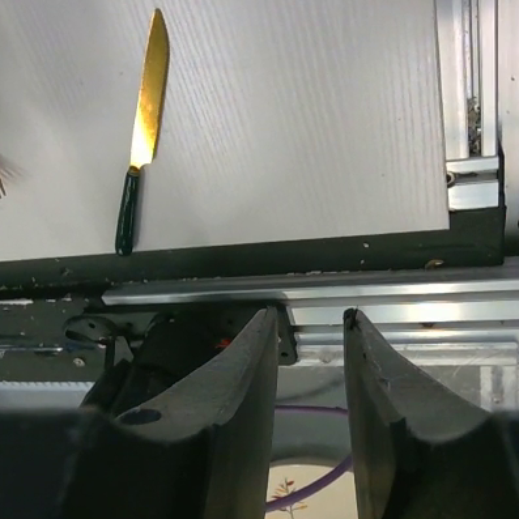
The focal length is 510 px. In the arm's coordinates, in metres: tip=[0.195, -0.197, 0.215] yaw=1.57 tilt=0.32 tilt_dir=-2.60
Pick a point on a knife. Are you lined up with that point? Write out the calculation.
Knife: pixel (154, 69)
Spot straight below the gripper: (366, 94)
Gap right in the picture ≈ -0.137 m
Gap up in the picture ≈ 0.009 m
Picture right, in the arm's axes = (cos(yaw), sin(yaw)) = (cos(1.57), sin(1.57)) = (0.001, 1.000)
Picture up, in the arm's axes = (-sin(yaw), cos(yaw)) = (-1.000, 0.001)
Move = gap right × picture right + gap up × picture up = -0.137 × (0.001, 1.000) + 0.009 × (-1.000, 0.001) = (-0.009, -0.137) m
New position = tip + move = (0.195, -0.197) + (-0.009, -0.137) = (0.186, -0.334) m
Length of the move = √((-0.009)² + (-0.137)²) = 0.137 m
Lined up (within 0.02 m)? 0.137 ≥ 0.02, so no
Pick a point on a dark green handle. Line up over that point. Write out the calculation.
Dark green handle: pixel (126, 222)
Spot straight below the gripper: (366, 94)
Gap right in the picture ≈ -0.181 m
Gap up in the picture ≈ -0.108 m
Picture right, in the arm's axes = (cos(yaw), sin(yaw)) = (cos(1.57), sin(1.57)) = (0.001, 1.000)
Picture up, in the arm's axes = (-sin(yaw), cos(yaw)) = (-1.000, 0.001)
Move = gap right × picture right + gap up × picture up = -0.181 × (0.001, 1.000) + (-0.108) × (-1.000, 0.001) = (0.108, -0.181) m
New position = tip + move = (0.195, -0.197) + (0.108, -0.181) = (0.303, -0.378) m
Length of the move = √(0.108² + (-0.181)²) = 0.211 m
Lined up already (within 0.02 m)? 0.211 ≥ 0.02, so no
